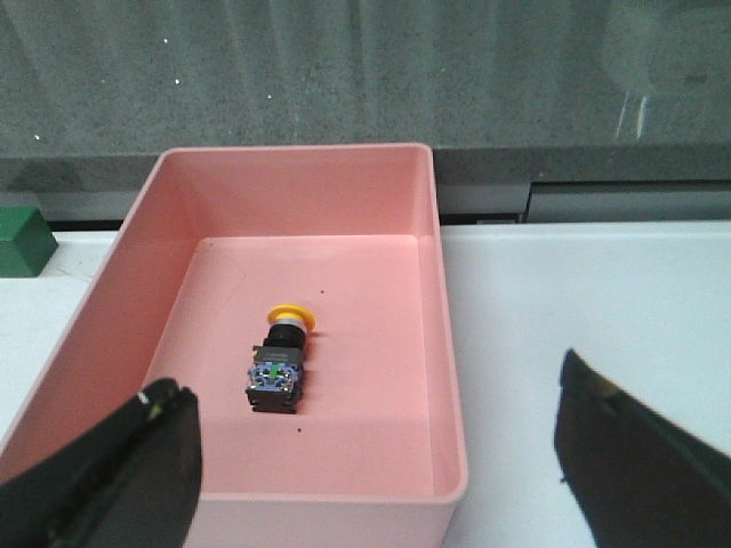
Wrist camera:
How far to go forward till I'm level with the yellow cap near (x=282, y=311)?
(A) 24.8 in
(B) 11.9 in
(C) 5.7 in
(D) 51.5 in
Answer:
B
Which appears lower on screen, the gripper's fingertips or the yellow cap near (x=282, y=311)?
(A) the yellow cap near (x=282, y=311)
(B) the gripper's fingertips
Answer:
B
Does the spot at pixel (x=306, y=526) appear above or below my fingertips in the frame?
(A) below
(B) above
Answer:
A
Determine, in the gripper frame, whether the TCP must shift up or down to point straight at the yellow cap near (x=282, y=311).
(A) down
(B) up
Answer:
A
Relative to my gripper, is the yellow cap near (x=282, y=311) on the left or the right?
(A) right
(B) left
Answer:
B
